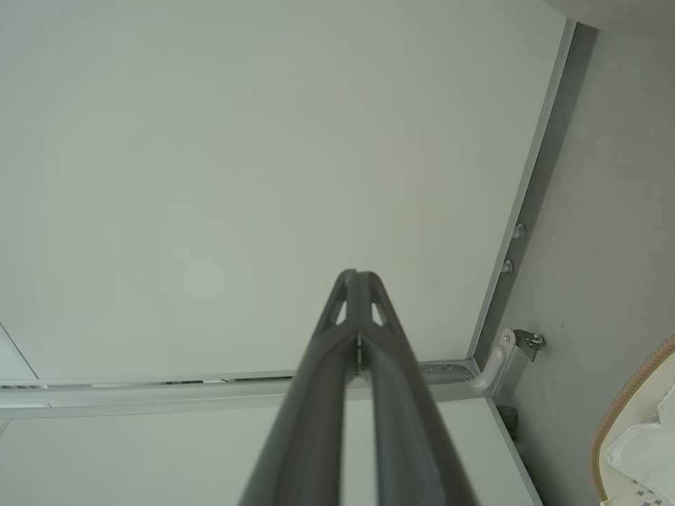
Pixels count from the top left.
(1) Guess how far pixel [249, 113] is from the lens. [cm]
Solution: Approx. 57.6 cm.
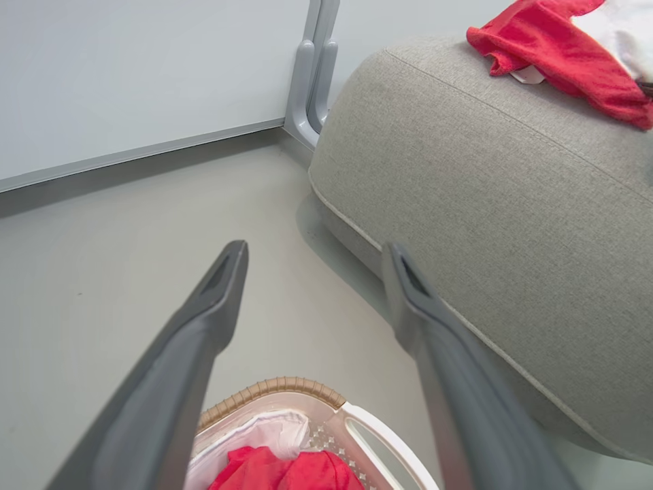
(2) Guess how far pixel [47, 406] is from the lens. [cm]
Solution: Approx. 32.6 cm.
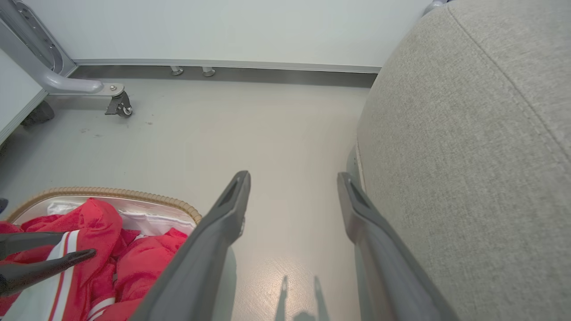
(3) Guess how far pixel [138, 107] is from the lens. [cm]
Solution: Approx. 59.9 cm.
